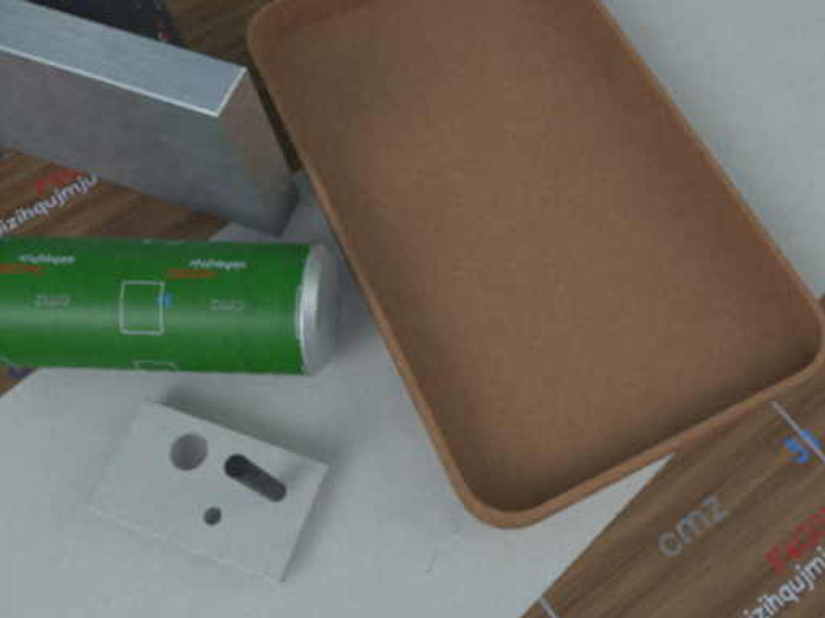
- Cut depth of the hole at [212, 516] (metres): 0.008
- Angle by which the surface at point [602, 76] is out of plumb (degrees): 90
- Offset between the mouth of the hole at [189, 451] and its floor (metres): 0.010
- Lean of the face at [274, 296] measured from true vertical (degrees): 78
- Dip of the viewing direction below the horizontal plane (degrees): 67
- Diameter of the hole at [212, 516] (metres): 0.007
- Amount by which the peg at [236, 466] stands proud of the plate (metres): 0.053
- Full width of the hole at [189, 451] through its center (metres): 0.015
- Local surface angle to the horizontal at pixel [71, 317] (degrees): 34
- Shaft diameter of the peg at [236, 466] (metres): 0.008
